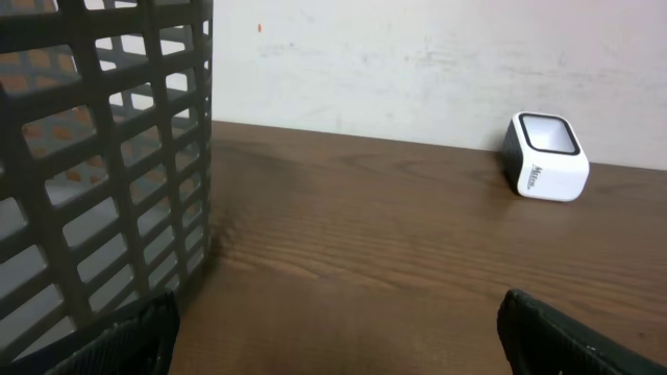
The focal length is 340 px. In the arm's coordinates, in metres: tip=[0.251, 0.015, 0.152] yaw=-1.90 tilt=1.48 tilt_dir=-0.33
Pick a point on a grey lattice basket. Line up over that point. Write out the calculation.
Grey lattice basket: pixel (70, 254)
Spot straight below the gripper: below the picture
Offset right in the picture ≈ -0.111 m
Offset up in the picture ≈ 0.044 m
Picture right, in the arm's axes = (cos(yaw), sin(yaw)) = (cos(-1.90), sin(-1.90)) = (-0.323, -0.946)
Picture up, in the arm's axes = (-sin(yaw), cos(yaw)) = (0.946, -0.323)
Move = offset right × picture right + offset up × picture up = -0.111 × (-0.323, -0.946) + 0.044 × (0.946, -0.323) = (0.077, 0.091) m
Target = tip + move = (0.251, 0.015) + (0.077, 0.091) = (0.328, 0.106) m
Distance to move = √(0.077² + 0.091²) = 0.119 m
Lined up already (within 0.02 m)? 0.119 ≥ 0.02, so no
